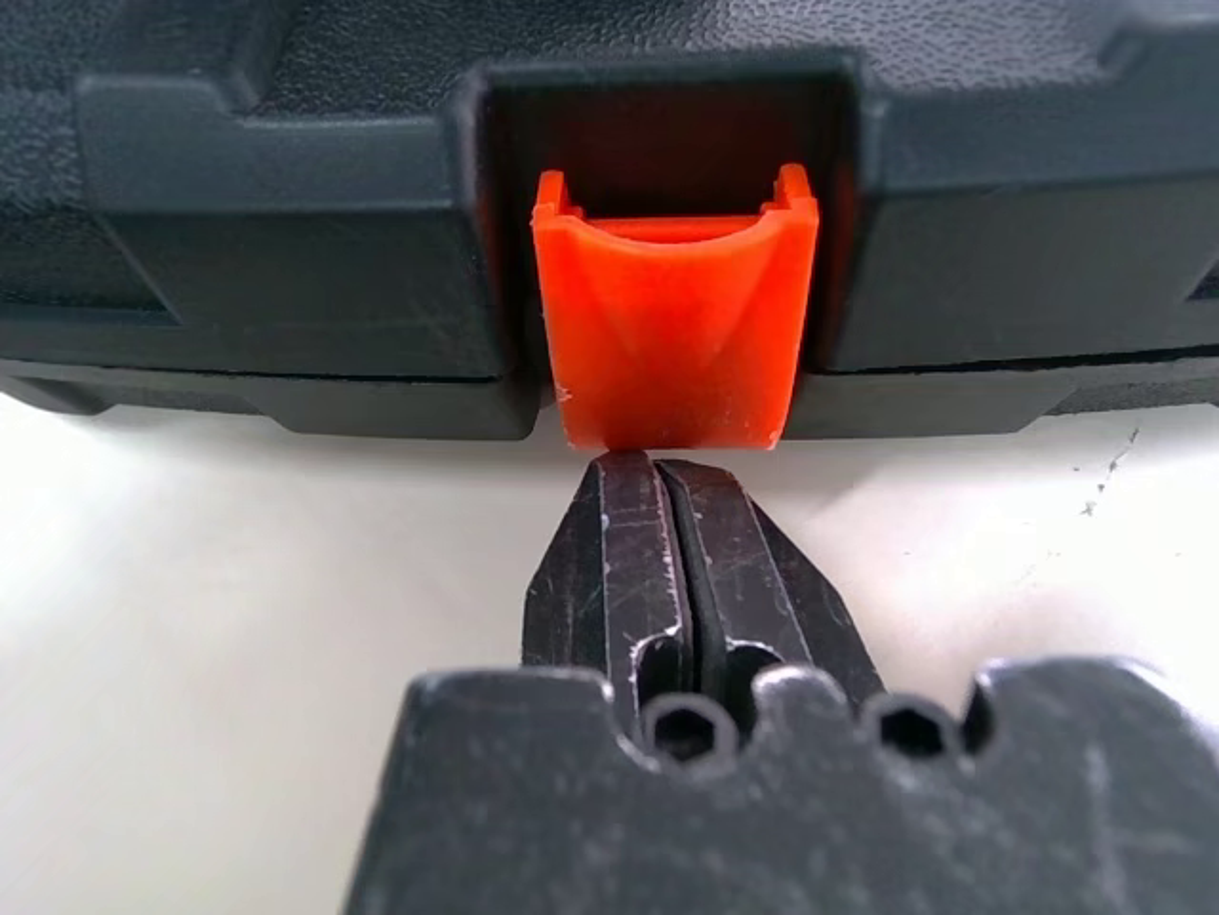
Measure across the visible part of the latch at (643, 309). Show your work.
Physical size: about 2.6 cm
Opposite edges: (544, 312), (808, 306)
Apparent size = sqrt((808 - 544)^2 + (312 - 306)^2) = 264 px
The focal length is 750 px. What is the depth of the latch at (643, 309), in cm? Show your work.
Depth = focal length * physical size / apparent size = 750 * 2.6 / 264 = 7.4 cm
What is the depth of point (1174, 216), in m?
0.065
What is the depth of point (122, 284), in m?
0.083
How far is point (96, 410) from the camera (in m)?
0.132
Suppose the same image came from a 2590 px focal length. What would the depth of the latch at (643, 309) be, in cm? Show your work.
Depth = focal length * physical size / apparent size = 2590 * 2.6 / 264 = 25.5 cm
